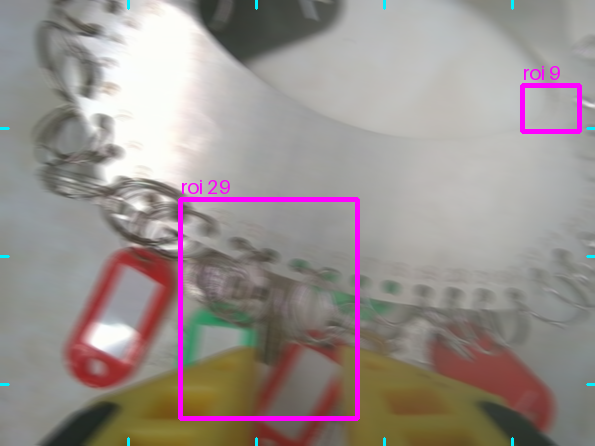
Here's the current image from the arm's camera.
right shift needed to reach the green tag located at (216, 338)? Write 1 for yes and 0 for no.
0
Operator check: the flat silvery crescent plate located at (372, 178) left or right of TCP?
right
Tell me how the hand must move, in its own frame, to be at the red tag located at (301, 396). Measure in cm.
0.0 right, 3.1 down and 1.6 forward
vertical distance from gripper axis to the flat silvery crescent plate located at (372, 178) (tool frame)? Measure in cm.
3.5 up
